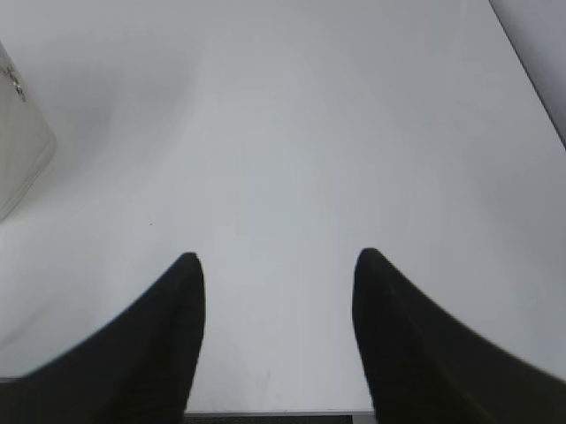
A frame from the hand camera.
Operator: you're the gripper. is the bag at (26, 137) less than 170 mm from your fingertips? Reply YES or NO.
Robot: NO.
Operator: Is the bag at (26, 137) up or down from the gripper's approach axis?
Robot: Down.
